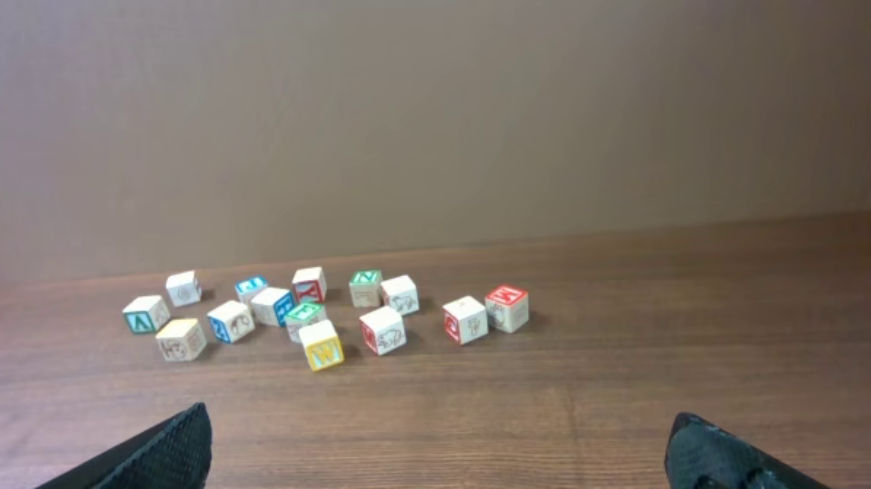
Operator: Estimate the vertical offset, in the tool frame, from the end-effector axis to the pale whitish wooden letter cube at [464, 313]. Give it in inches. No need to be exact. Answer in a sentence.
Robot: In the gripper's own frame, the vertical correction needed to align with the pale whitish wooden letter cube at [464, 313] is 6 inches down.
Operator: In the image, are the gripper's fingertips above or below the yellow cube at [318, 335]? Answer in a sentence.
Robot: The gripper's fingertips appear below the yellow cube at [318, 335] in the image.
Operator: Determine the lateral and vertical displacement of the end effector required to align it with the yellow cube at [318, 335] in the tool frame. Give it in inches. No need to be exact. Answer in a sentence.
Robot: The alignment correction needed for the yellow cube at [318, 335] in the gripper frame is 4 inches to the left and 6 inches down.
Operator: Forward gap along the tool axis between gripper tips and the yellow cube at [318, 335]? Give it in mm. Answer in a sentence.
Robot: The axial distance from the jaws to the yellow cube at [318, 335] is 284 millimetres.
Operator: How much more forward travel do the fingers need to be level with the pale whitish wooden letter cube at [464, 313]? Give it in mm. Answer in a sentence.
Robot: In the gripper's forward direction, the gap from the tips to the pale whitish wooden letter cube at [464, 313] measures 299 millimetres.
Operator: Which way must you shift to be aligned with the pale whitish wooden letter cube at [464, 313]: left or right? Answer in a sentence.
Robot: Measured against the claw, the pale whitish wooden letter cube at [464, 313] lies right.
